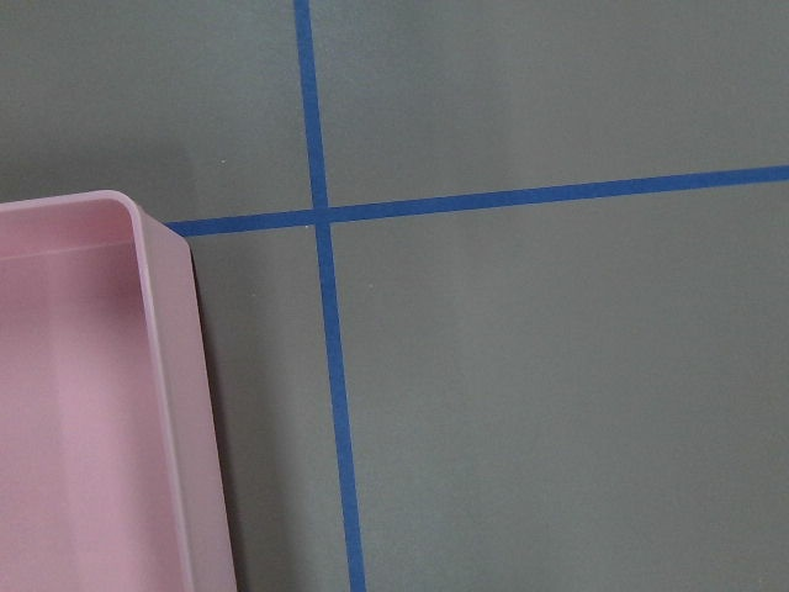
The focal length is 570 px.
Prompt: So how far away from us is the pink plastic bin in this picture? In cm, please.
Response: About 36.7 cm.

